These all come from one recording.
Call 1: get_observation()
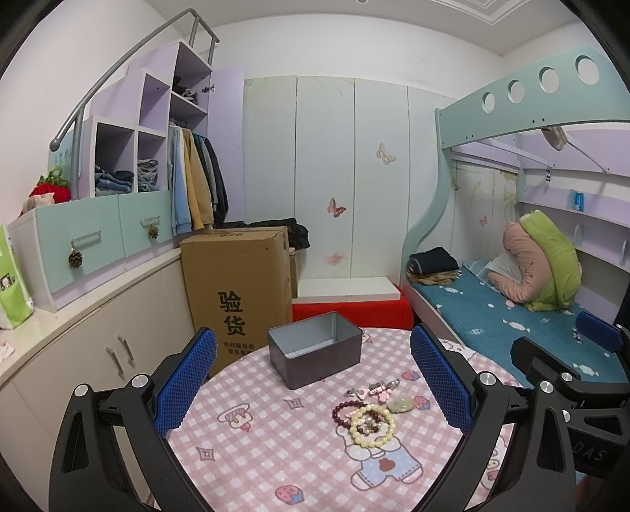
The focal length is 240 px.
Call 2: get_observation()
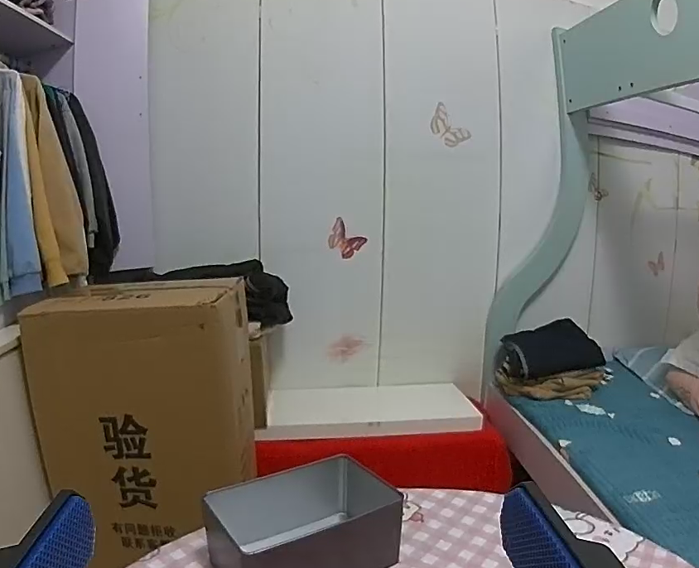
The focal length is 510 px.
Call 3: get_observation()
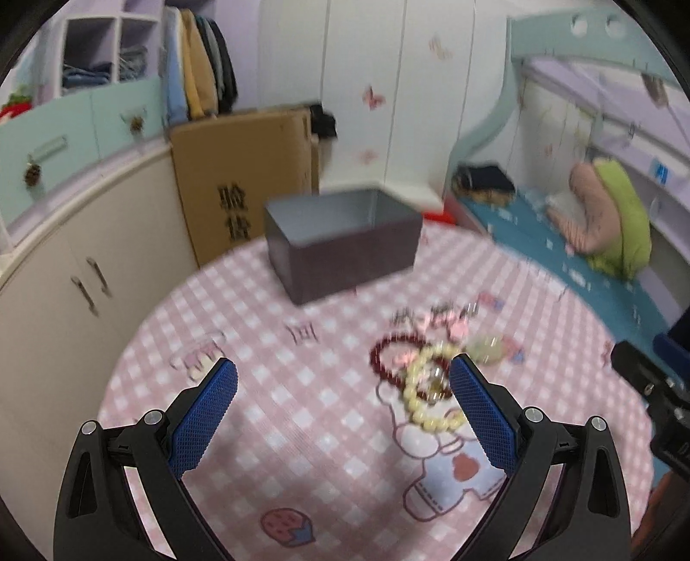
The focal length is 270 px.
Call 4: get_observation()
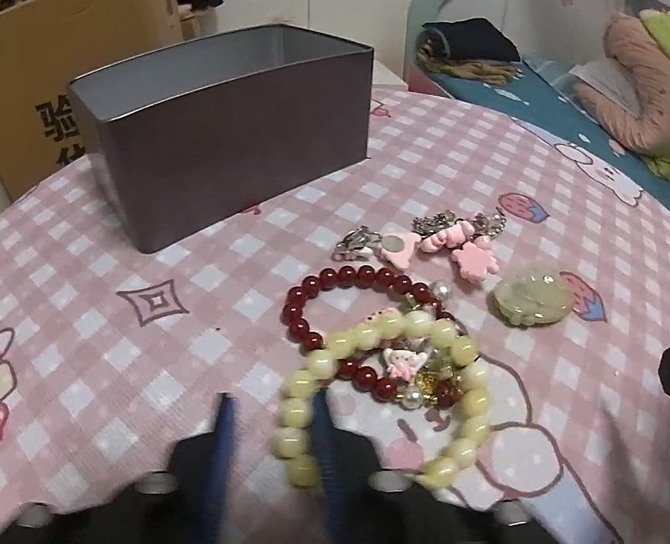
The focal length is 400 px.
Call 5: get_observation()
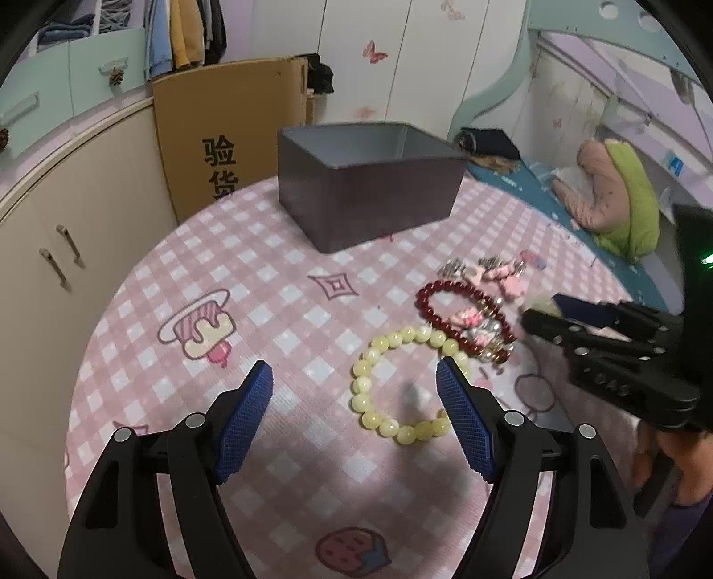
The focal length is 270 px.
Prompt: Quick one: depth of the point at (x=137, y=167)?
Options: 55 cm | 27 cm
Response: 55 cm

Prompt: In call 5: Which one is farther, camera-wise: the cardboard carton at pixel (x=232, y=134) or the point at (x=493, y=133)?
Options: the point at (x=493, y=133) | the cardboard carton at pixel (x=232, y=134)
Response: the point at (x=493, y=133)

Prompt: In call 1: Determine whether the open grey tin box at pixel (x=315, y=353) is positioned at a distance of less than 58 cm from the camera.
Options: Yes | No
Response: Yes

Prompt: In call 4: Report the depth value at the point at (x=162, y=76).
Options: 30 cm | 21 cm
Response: 21 cm

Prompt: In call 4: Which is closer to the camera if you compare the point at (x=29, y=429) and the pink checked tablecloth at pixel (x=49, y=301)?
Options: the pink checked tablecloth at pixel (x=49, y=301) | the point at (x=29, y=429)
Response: the point at (x=29, y=429)

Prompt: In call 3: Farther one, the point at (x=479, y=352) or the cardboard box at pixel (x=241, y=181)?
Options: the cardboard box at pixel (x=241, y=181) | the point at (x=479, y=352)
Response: the cardboard box at pixel (x=241, y=181)

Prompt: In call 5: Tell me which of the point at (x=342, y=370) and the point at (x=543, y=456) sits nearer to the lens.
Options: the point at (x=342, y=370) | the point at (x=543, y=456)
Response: the point at (x=543, y=456)

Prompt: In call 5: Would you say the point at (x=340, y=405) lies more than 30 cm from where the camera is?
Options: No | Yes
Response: No

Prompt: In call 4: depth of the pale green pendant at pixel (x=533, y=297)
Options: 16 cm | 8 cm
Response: 16 cm

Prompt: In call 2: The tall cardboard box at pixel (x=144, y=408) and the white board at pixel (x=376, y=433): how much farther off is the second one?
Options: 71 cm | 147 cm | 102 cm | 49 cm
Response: 49 cm

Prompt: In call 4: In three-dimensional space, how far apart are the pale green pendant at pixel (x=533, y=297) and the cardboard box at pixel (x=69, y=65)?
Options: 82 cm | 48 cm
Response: 82 cm

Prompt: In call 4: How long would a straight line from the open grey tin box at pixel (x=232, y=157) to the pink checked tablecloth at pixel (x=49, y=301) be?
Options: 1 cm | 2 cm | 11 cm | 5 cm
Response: 11 cm

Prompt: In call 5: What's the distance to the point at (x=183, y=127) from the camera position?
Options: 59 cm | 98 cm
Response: 59 cm

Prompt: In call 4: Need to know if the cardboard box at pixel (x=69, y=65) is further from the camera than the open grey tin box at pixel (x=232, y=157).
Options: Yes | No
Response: Yes

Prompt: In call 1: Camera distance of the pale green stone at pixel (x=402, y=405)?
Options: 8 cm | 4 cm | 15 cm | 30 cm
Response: 30 cm

